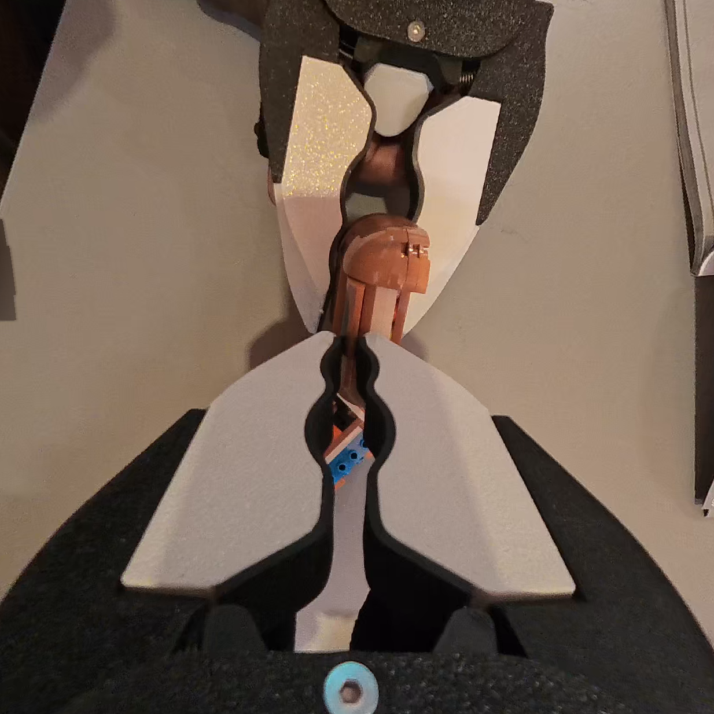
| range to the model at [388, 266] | 13 centimetres |
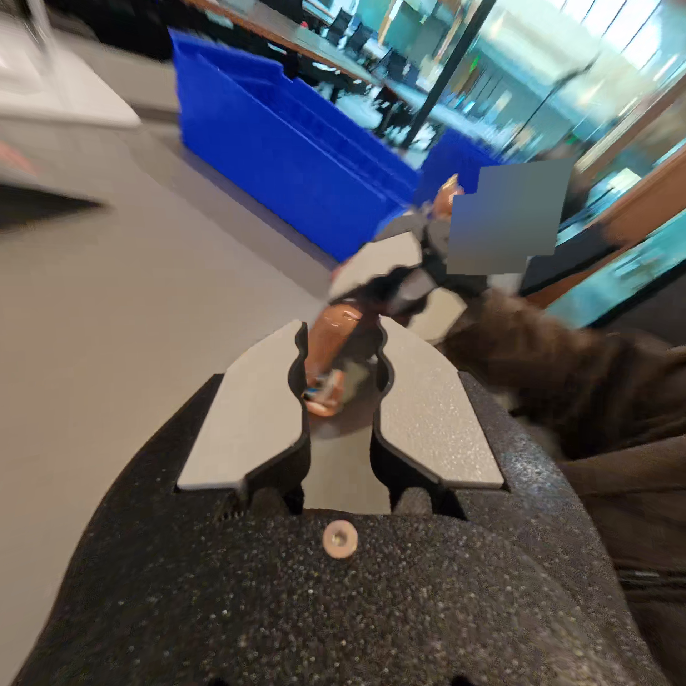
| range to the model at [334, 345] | 18 centimetres |
